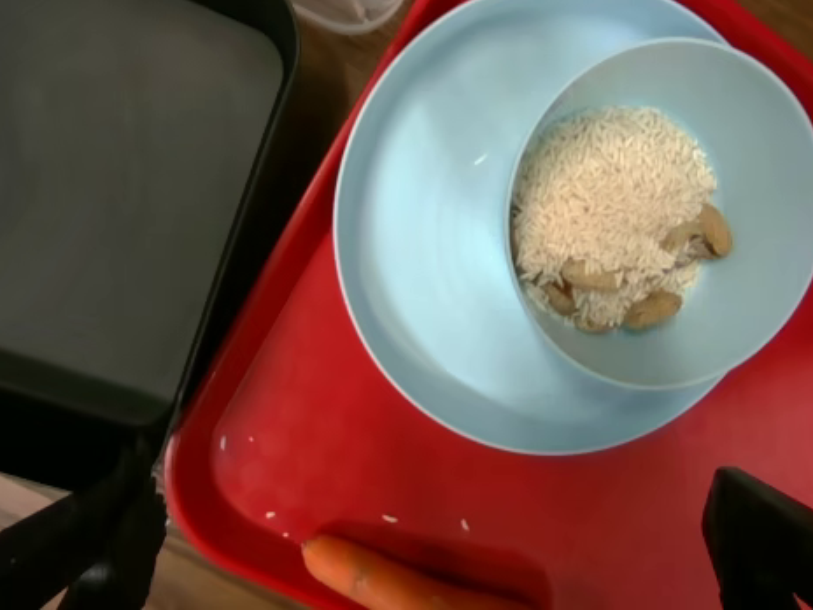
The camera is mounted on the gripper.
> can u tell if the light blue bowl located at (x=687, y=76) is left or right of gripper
right
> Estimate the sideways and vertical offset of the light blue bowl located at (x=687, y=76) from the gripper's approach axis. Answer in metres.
0.091 m right and 0.054 m up
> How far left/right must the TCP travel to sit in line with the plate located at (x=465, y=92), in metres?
0.013 m right
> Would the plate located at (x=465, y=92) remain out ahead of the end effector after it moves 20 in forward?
no
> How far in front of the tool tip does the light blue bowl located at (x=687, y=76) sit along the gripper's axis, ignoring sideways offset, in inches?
5.7 in
